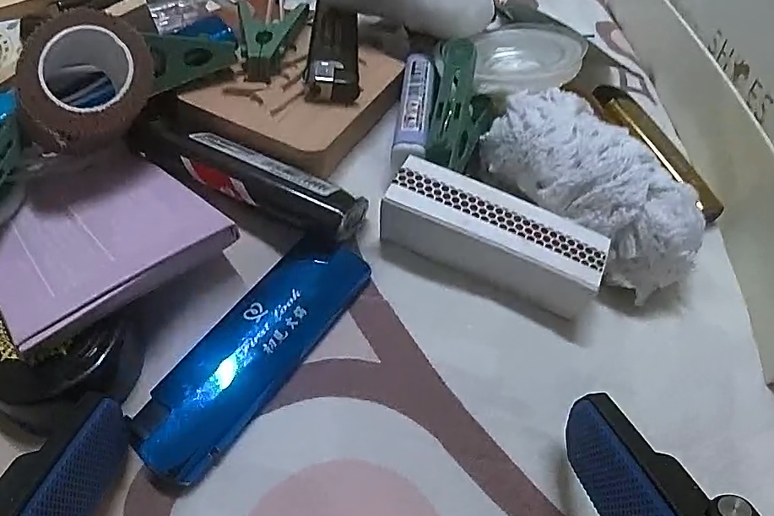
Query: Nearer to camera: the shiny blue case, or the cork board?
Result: the shiny blue case
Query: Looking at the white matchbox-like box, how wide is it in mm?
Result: 25 millimeters
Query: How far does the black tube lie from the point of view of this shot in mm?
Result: 144 millimeters
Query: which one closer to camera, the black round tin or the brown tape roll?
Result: the black round tin
